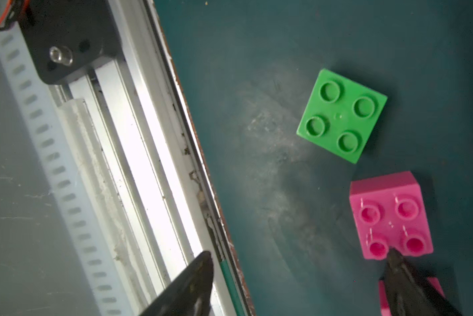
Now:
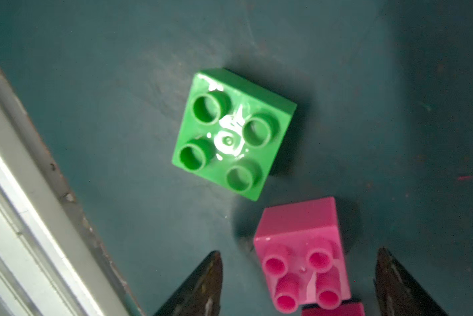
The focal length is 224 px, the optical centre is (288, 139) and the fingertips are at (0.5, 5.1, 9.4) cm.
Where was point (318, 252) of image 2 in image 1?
[406, 202]
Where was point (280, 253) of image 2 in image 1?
[373, 204]
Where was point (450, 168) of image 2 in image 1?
out of view
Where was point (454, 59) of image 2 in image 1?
out of view
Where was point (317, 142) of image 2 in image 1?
[399, 128]
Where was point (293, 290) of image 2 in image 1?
[383, 238]
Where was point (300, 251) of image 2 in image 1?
[388, 206]
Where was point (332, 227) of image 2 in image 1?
[415, 185]
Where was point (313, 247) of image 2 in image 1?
[401, 199]
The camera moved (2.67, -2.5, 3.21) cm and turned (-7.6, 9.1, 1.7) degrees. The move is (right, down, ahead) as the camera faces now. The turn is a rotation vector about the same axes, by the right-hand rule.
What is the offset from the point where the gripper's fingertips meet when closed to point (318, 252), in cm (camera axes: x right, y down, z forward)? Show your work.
Match in image 1: (406, 202)
Lens distortion: small
With the camera's turn undone = (406, 202) rotated by (7.6, -9.1, -1.7) degrees = (363, 165)
Shift in y = 165 - 252 = -87 px
Pixels from centre = 165 - 139 = 26 px
Depth = (focal length · move down - pixels from centre · move ahead) / shift = (224 · (-2.5) - 26 · 3.21) / (-87) = (-560 - 83.46) / (-87) = -643.46 / (-87) = 7.4 cm
Right of the camera ≈ 1.0 cm
Down from the camera ≈ 3.5 cm
From the fingertips = (right, down, depth) - fingertips = (1.0, 3.5, 7.4) - (0.5, 5.1, 9.4) = (0.5, -1.6, -2.0) cm
Would the fingertips close on that exact spot? no
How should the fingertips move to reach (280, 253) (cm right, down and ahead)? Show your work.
Match in image 1: (373, 204)
Lens distortion: small
With the camera's turn undone = (373, 204) rotated by (7.6, -9.1, -1.7) degrees = (334, 169)
Shift in y = 169 - 253 = -84 px
Pixels from centre = 169 - 139 = 30 px
Depth = (focal length · move down - pixels from centre · move ahead) / shift = (224 · (-2.5) - 30 · 3.21) / (-84) = (-560 - 96.3) / (-84) = -656.3 / (-84) = 7.8 cm
Right of the camera ≈ -0.3 cm
Down from the camera ≈ 3.7 cm
From the fingertips = (right, down, depth) - fingertips = (-0.3, 3.7, 7.8) - (0.5, 5.1, 9.4) = (-0.8, -1.4, -1.6) cm
Would the fingertips close on that exact spot? no
